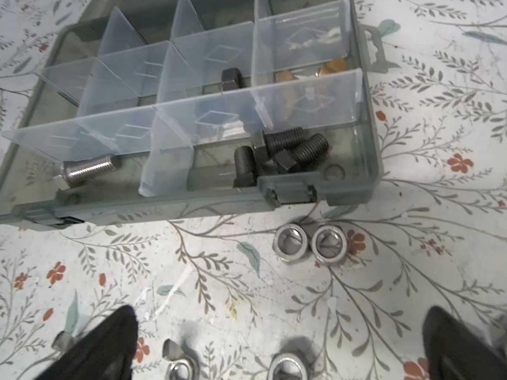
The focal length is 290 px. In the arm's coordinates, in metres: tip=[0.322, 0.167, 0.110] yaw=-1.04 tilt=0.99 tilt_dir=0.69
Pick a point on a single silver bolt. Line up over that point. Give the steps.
Single silver bolt: at (87, 169)
Going straight down, the gripper lands at: (315, 324)
Offset right in the image: about -0.196 m
Offset up in the image: about 0.117 m
Image right, in the arm's axes = (cos(yaw), sin(yaw)) = (cos(-1.04), sin(-1.04)) = (0.506, -0.862)
Image up, in the arm's axes = (-sin(yaw), cos(yaw)) = (0.862, 0.506)
Move = offset right * image right + offset up * image up = -0.196 * (0.506, -0.862) + 0.117 * (0.862, 0.506) = (0.002, 0.228) m
Target = tip + move = (0.322, 0.167) + (0.002, 0.228) = (0.324, 0.395) m
Length of the move = sqrt(0.002^2 + 0.228^2) = 0.228 m
Lined up before moving (within 0.02 m)? 0.228 >= 0.02, so no
